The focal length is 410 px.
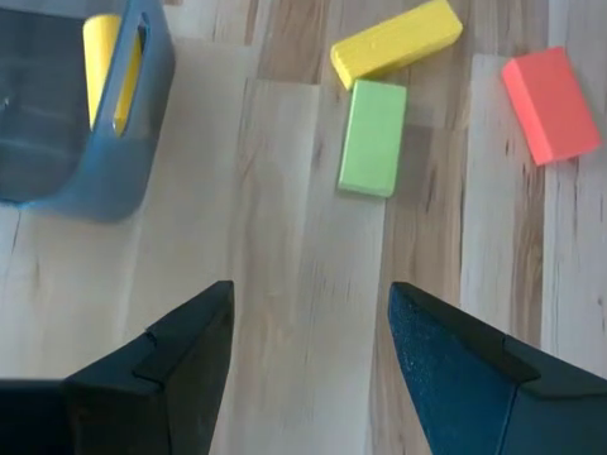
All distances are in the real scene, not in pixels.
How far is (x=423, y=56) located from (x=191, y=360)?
23.5cm

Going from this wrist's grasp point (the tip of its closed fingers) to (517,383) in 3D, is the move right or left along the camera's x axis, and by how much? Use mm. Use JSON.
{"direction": "right", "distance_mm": 28}

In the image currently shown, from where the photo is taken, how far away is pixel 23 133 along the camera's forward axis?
0.756ft

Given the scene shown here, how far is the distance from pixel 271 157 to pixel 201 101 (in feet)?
0.176

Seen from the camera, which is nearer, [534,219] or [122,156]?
[122,156]

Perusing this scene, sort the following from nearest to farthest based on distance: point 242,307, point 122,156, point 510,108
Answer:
point 122,156
point 242,307
point 510,108

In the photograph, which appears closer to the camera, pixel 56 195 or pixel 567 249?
pixel 56 195

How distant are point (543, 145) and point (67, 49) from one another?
0.919 feet

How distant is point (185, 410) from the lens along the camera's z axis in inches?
2.52

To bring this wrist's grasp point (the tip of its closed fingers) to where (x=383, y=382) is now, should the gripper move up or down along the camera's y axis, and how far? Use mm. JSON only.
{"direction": "down", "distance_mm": 60}

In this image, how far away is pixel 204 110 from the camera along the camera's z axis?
23.6cm

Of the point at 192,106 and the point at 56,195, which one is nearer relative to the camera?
the point at 56,195

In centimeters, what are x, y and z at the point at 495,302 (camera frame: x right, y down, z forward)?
(10.2, 4.0, 22.2)

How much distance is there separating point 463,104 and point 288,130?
102 mm

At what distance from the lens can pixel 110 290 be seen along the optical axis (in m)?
0.217

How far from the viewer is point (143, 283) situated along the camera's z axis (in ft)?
0.717

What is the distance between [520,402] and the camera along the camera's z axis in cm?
6.2

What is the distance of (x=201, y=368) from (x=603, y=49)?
0.293 metres

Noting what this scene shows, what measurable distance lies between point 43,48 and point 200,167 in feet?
0.409

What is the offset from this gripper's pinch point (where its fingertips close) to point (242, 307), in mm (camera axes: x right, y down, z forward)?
(-37, 23, 108)

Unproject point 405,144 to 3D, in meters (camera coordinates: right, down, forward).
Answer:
(0.057, -0.047, 0.236)

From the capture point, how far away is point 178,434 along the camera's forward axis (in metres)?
0.062

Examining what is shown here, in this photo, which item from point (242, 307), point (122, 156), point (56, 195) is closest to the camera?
point (56, 195)

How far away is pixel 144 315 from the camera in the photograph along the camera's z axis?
0.216 meters

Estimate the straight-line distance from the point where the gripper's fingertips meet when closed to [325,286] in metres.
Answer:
0.112

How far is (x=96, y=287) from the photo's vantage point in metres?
0.218

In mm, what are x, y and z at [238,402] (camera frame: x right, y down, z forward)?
(-34, 91, 210)
